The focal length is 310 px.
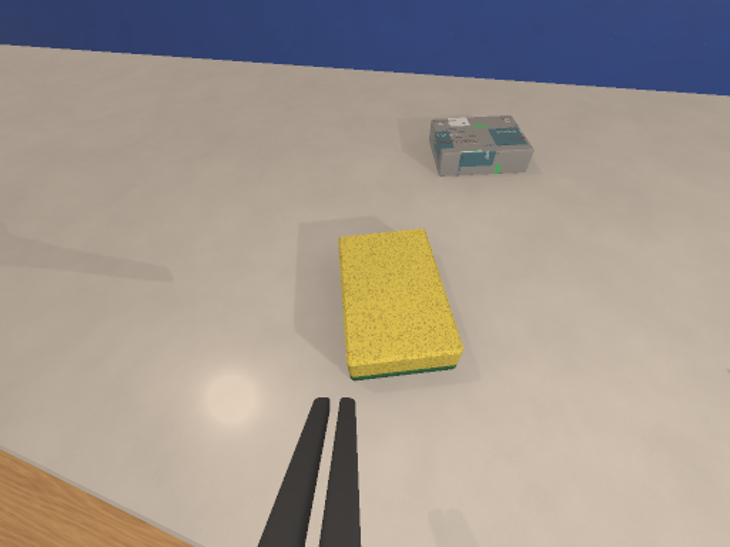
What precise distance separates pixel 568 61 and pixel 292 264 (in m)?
0.547

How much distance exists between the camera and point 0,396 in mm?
200

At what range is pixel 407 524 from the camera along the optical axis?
151 millimetres

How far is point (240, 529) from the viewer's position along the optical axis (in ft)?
0.500

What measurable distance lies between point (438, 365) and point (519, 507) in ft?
0.250

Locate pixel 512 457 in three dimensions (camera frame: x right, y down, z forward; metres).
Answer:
(0.079, 0.098, 0.166)

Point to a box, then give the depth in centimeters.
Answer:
(479, 146), 31.1 centimeters

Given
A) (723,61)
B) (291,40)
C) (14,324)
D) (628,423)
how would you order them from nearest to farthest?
(628,423) < (14,324) < (723,61) < (291,40)

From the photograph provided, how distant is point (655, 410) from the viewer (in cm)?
17.7

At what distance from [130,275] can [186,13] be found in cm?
64.1

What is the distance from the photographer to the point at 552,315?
8.59 inches

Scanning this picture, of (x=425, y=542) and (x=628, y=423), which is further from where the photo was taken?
(x=628, y=423)

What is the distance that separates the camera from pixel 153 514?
0.158 meters

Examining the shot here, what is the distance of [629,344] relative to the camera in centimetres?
20.3

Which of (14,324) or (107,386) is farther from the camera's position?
(14,324)

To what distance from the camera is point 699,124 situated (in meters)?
0.367

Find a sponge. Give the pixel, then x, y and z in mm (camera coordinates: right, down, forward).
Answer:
(395, 306), at (19, 21, 197)

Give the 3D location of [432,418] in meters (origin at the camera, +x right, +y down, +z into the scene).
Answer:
(0.039, 0.084, 0.180)

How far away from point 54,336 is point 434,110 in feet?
1.502
